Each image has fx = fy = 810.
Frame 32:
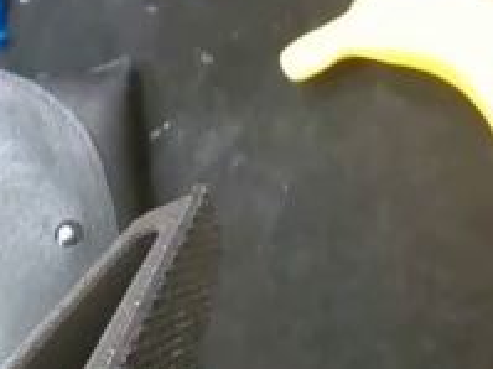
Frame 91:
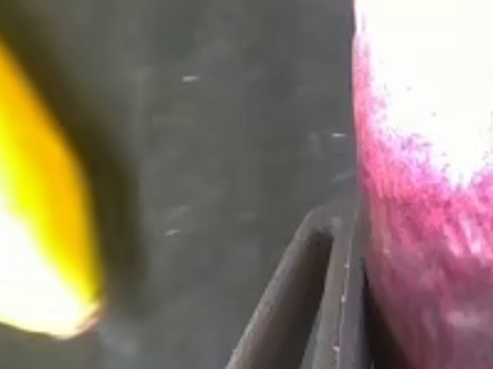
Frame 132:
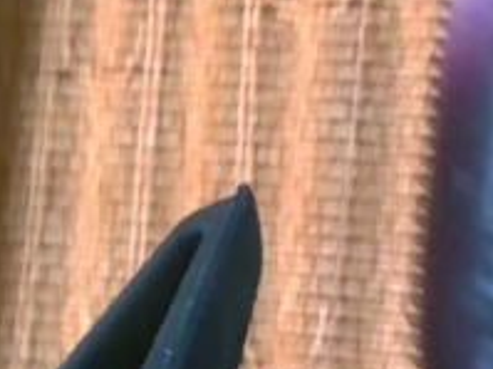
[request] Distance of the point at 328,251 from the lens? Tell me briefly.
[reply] Estimated at 21.1 cm.
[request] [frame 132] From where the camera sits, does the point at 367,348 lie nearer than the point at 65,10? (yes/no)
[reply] yes
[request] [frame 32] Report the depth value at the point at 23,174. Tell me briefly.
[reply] Somewhere near 33.1 cm.
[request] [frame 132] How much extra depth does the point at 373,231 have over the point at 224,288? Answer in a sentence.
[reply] Depth difference is 9.5 cm.
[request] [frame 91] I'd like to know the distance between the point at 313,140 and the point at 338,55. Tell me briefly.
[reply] Roughly 1.5 cm in a straight line.
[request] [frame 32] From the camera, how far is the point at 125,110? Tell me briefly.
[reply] 34.7 cm from the camera.
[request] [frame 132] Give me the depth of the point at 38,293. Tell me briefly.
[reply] 23.5 cm.
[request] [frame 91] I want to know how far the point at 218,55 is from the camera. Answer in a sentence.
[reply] Its depth is about 13.2 cm.
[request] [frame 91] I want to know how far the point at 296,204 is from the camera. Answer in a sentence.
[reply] It's 13.9 cm away.
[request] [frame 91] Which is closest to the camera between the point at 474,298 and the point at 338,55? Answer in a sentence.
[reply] That's the point at 474,298.
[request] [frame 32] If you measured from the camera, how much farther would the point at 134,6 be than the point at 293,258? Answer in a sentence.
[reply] The point at 134,6 is farther by 6.9 cm.
